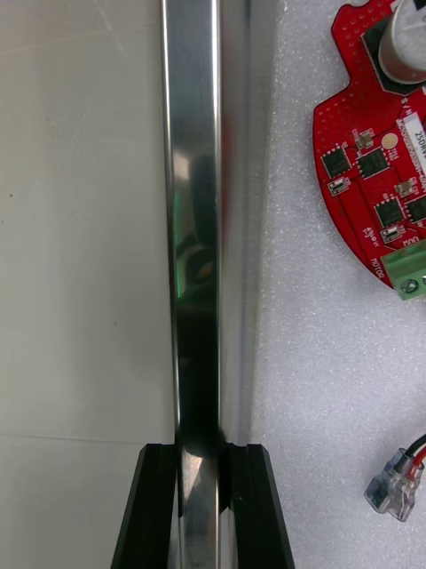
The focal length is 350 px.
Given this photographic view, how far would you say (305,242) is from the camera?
97mm

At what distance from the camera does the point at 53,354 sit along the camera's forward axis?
0.119m

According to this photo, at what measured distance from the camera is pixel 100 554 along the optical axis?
0.483 feet

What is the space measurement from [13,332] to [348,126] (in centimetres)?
11.9

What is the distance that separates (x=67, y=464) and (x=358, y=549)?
0.365ft

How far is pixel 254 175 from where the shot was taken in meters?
0.094

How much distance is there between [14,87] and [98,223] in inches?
1.69

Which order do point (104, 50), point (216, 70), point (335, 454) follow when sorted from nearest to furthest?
point (216, 70)
point (104, 50)
point (335, 454)

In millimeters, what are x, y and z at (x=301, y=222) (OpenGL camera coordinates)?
(26, 17, -96)

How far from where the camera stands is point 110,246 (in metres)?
0.106

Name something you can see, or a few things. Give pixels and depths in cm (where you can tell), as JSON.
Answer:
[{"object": "red wire", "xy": [398, 484]}, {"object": "circuit board", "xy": [377, 178], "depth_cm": 8.7}]

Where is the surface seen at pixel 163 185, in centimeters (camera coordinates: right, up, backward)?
(-1.2, 2.8, -9.9)

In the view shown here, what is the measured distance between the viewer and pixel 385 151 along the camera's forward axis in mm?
85

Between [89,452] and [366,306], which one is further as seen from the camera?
[89,452]

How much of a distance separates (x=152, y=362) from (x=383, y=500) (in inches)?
3.60

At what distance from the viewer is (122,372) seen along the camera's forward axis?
0.388ft

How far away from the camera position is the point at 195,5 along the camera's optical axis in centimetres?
6.4
